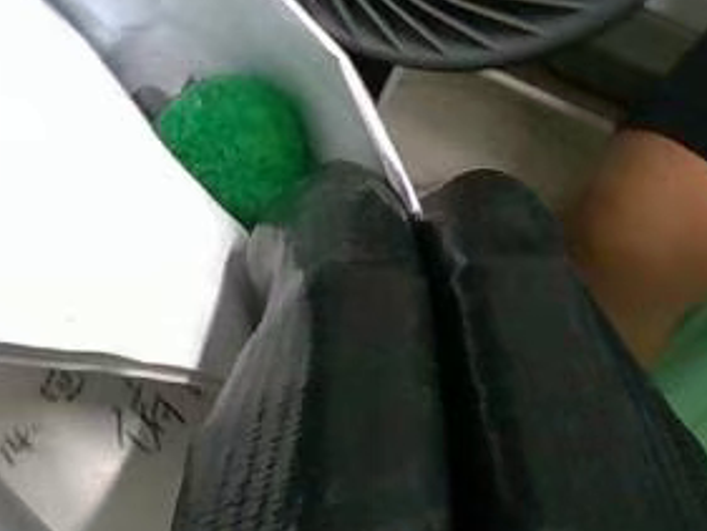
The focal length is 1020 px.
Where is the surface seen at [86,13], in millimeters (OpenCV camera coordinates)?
(-32, -31, 120)

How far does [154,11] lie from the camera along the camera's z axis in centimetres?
12.0

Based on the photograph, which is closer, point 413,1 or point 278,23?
point 278,23

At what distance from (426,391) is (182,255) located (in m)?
0.041

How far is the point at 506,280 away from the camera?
0.246 feet

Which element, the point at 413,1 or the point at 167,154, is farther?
the point at 413,1

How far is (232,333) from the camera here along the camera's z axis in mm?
98

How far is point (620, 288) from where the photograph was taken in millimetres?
636

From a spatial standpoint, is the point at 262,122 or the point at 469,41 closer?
the point at 262,122

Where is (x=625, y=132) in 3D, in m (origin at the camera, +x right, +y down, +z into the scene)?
(0.167, -0.083, 0.630)

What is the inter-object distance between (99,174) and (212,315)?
1.7cm

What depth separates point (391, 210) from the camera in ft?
0.314

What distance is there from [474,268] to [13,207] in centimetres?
4.0

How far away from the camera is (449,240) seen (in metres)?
0.089

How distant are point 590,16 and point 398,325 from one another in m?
0.380

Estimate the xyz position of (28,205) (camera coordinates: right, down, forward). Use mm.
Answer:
(-28, -5, 88)

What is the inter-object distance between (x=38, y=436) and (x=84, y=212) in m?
0.022

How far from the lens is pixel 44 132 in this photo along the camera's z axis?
95mm

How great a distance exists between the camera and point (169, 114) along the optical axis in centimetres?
11.3

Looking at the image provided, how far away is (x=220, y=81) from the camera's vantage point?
11.5 centimetres
